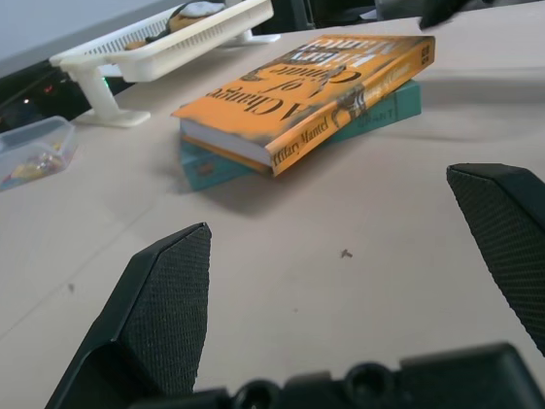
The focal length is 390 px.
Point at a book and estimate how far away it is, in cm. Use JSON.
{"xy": [263, 120], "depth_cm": 31.4}
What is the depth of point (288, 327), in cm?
20.4
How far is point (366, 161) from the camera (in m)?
0.331
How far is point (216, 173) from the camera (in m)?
0.347
